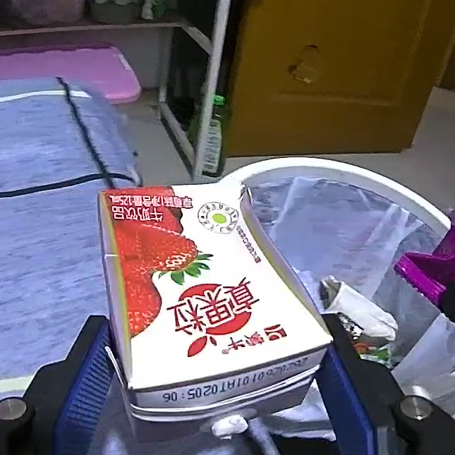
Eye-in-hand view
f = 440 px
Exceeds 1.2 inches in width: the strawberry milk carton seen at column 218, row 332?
yep

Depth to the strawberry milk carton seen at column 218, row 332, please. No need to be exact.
0.10 metres

